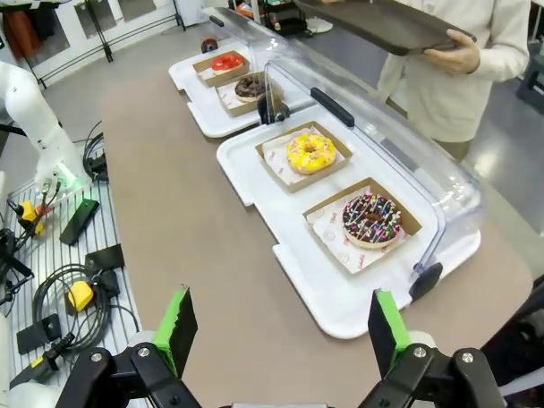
In this image, point (532, 208) is behind point (150, 295) by roughly 919 mm.
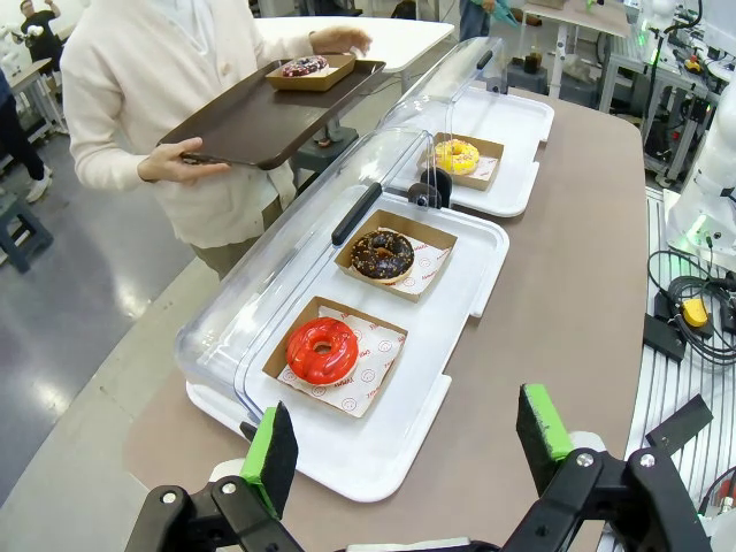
In this image, point (290, 48) is behind point (413, 133) by roughly 168 mm.
